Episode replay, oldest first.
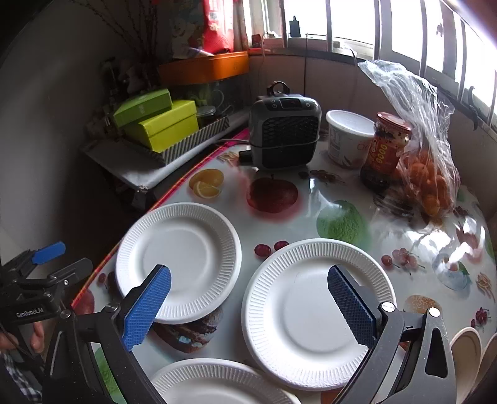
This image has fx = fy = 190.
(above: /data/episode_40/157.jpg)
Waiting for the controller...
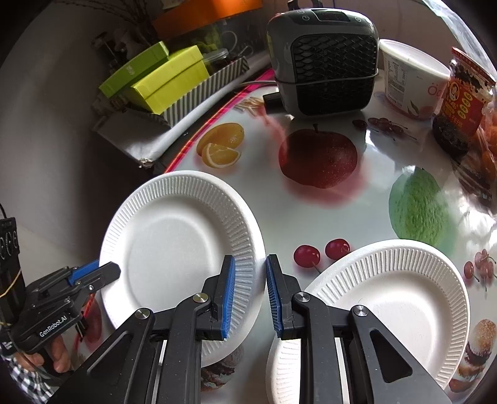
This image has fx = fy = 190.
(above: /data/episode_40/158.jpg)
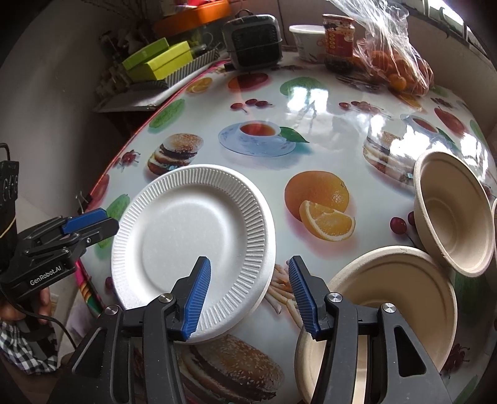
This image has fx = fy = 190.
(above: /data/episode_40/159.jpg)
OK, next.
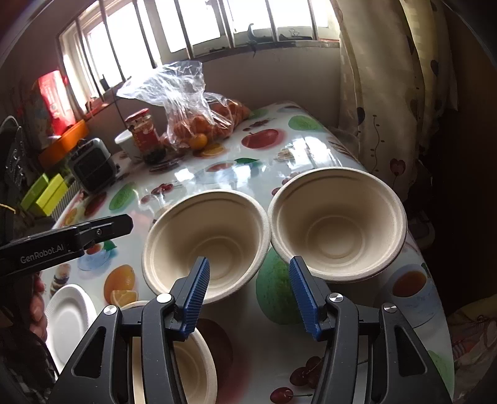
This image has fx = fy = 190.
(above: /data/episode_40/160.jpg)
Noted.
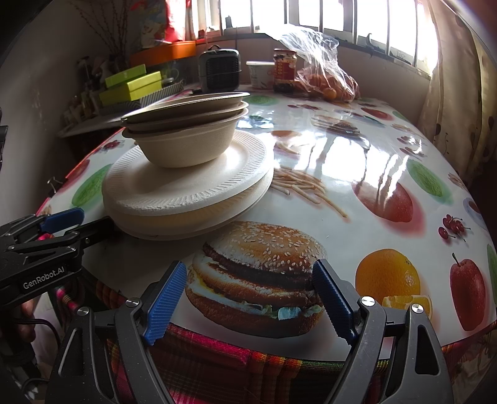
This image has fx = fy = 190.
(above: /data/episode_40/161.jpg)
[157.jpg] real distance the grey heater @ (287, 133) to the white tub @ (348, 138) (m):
0.122
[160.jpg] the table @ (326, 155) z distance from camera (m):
0.288
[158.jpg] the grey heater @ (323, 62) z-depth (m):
0.125
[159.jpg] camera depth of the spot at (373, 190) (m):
0.166
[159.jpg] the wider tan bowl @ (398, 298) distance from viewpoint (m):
0.107
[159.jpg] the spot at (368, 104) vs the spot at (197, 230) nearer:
spot at (197, 230)
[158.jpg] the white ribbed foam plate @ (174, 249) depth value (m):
0.154
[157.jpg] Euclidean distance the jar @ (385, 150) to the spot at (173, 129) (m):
0.451
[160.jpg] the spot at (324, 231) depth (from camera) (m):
0.199
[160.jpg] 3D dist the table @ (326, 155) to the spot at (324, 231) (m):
0.153
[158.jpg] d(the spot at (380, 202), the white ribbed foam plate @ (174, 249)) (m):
0.185
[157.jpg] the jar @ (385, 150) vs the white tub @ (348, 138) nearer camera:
jar
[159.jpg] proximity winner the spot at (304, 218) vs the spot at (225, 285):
spot at (225, 285)
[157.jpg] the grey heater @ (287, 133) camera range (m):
0.274
